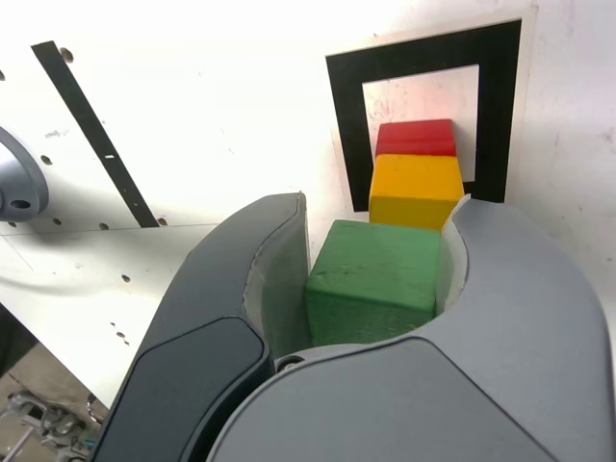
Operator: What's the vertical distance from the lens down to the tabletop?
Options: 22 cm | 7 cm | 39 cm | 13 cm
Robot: 22 cm
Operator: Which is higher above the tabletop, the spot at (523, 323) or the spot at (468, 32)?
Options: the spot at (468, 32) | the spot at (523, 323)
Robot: the spot at (523, 323)
